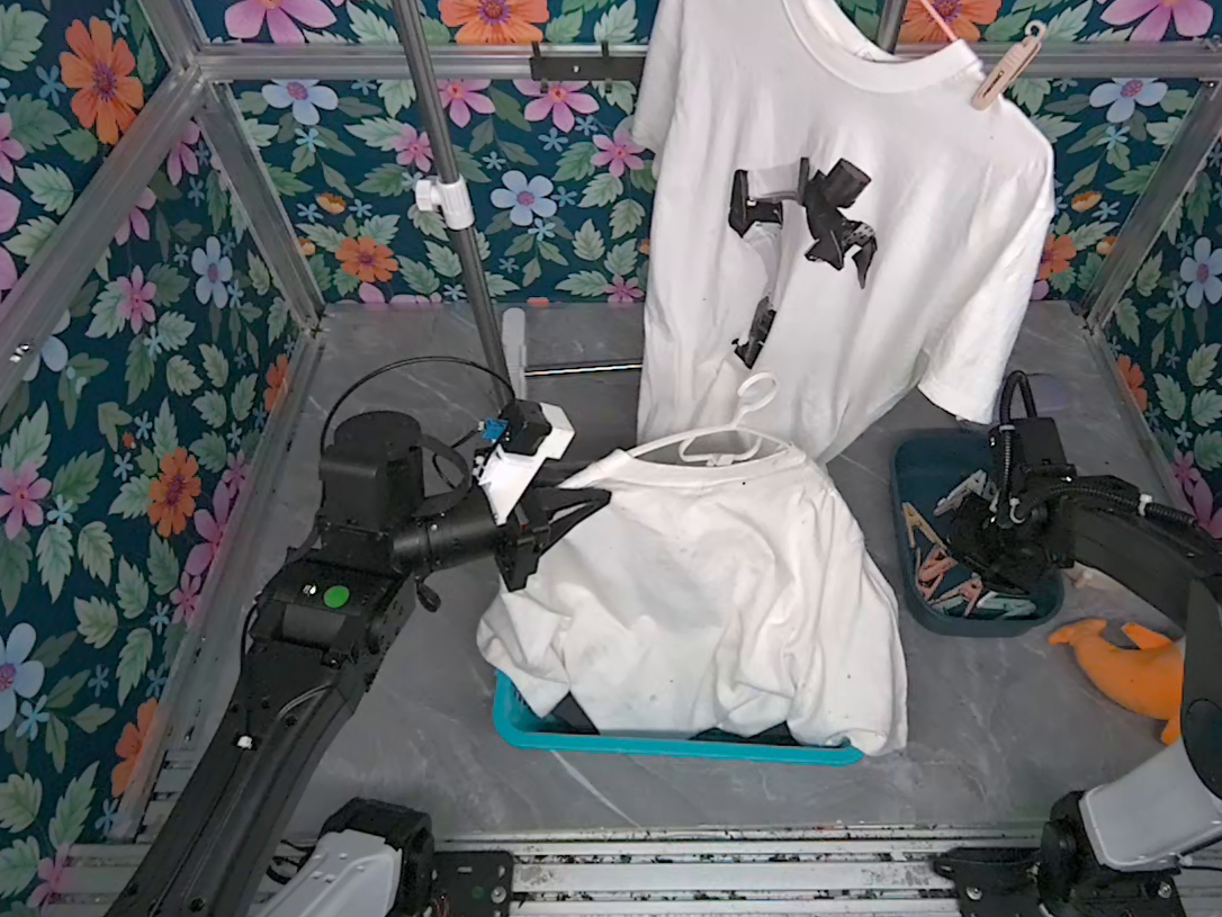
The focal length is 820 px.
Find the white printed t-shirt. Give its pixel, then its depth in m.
(842, 217), 0.768 m
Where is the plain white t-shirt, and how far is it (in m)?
(720, 581), 0.755 m
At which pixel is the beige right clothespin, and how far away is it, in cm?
(1015, 66), 59.1 cm
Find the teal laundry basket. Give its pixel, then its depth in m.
(564, 733), 0.807 m
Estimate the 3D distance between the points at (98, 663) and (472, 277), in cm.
53.7
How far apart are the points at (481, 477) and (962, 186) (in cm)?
44.5
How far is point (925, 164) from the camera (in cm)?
67.8
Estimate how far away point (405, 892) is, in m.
0.657
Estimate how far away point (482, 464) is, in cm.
59.4
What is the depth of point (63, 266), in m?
0.724
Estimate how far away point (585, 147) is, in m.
1.064
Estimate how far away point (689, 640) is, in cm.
79.0
